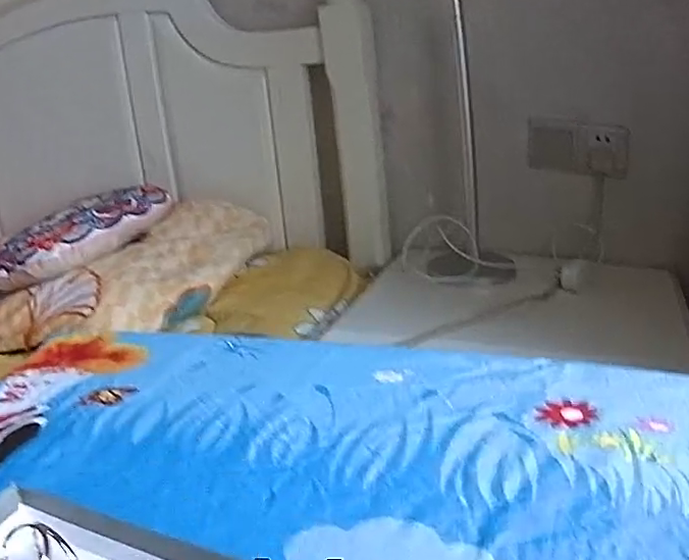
Operator: Tell me the distance from the camera to the white nightstand at column 529, row 315. Report lengths in inches.
Robot: 34.4 inches.
Operator: Work out how far the white nightstand at column 529, row 315 is from pixel column 137, row 387. Report lengths in inches.
Robot: 23.3 inches.
Operator: Pixel column 683, row 429 or pixel column 428, row 105, which one's closer?
Robot: Pixel column 683, row 429.
Operator: Which one is closer up, pixel column 137, row 387 or pixel column 677, row 164?
Robot: Pixel column 137, row 387.
Operator: Which is the more faraway one, pixel column 310, row 129 or pixel column 628, row 158?
Robot: Pixel column 310, row 129.
Operator: What is the direct line distance between pixel column 677, row 164 and pixel column 628, row 158 in inches?
Robot: 3.5 inches.
Operator: distance from camera to pixel column 229, row 54 in inches?
Robot: 45.3 inches.
